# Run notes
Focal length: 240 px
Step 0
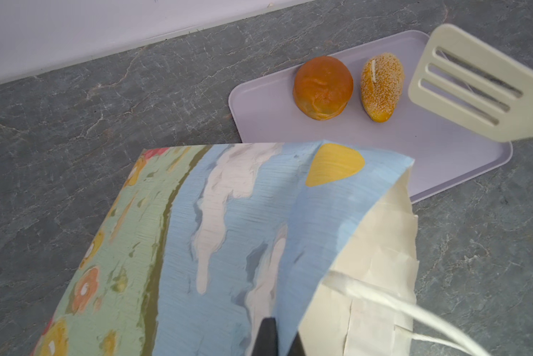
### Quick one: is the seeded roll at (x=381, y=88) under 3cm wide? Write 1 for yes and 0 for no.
0

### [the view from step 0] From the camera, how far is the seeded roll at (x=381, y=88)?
~35.9cm

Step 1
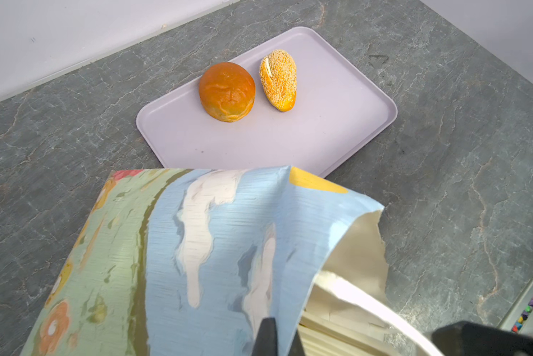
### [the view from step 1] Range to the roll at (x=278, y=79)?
~39.0cm

